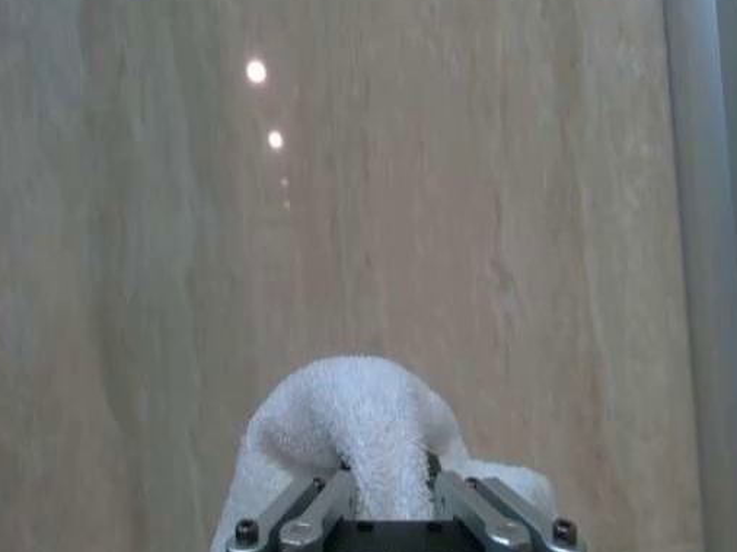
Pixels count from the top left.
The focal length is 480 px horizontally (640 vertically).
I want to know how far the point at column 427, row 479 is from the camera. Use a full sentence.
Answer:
Relative to the camera, the point at column 427, row 479 sits at a depth of 0.200 m.
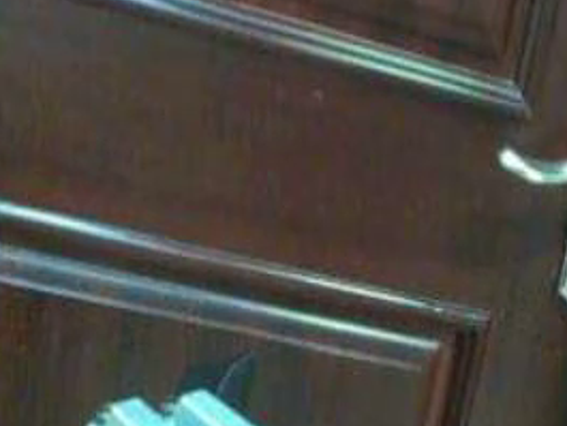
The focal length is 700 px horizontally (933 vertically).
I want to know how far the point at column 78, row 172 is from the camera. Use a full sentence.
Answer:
Relative to the camera, the point at column 78, row 172 sits at a depth of 0.540 m.
